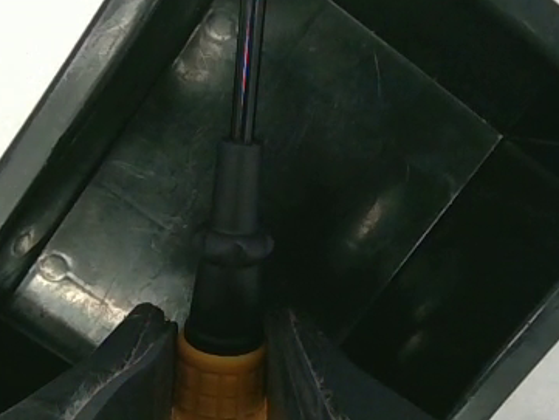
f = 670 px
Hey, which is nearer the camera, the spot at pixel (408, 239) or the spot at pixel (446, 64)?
The spot at pixel (446, 64).
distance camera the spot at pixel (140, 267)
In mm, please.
Around 215 millimeters.
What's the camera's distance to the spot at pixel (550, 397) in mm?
Around 237 millimeters.
